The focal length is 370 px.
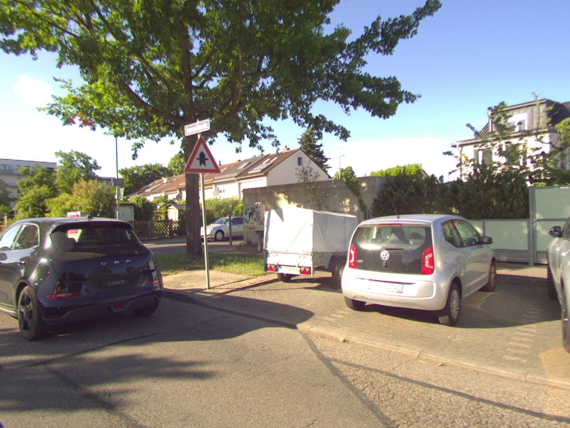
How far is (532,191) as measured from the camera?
30.1 feet

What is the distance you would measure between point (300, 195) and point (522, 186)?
674cm

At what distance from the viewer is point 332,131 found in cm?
1182

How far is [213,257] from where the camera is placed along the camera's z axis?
11.1 meters

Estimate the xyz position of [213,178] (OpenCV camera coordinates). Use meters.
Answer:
(-9.23, -4.45, 47.59)

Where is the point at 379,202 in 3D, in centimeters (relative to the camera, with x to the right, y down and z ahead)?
(292, -35, 1177)

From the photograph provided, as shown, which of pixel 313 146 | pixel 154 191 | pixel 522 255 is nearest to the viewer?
pixel 522 255

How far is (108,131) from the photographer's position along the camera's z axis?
9.47 m

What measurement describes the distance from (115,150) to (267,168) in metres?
20.0

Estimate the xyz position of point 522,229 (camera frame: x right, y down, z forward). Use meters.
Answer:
(5.63, 0.35, 9.26)

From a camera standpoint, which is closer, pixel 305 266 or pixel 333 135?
pixel 305 266

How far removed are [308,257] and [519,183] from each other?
19.6 feet

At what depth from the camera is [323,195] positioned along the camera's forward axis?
13.1 meters

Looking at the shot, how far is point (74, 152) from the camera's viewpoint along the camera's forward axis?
213 ft

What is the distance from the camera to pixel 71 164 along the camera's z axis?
64287 millimetres

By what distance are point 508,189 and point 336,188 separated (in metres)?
5.01

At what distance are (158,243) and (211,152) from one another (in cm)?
314

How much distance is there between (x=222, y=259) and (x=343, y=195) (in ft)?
14.8

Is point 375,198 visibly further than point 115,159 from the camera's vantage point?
No

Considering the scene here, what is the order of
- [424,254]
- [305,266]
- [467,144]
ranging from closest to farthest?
[424,254] < [305,266] < [467,144]

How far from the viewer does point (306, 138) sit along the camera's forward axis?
65685 mm

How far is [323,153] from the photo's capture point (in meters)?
65.0

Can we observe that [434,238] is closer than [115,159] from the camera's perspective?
Yes
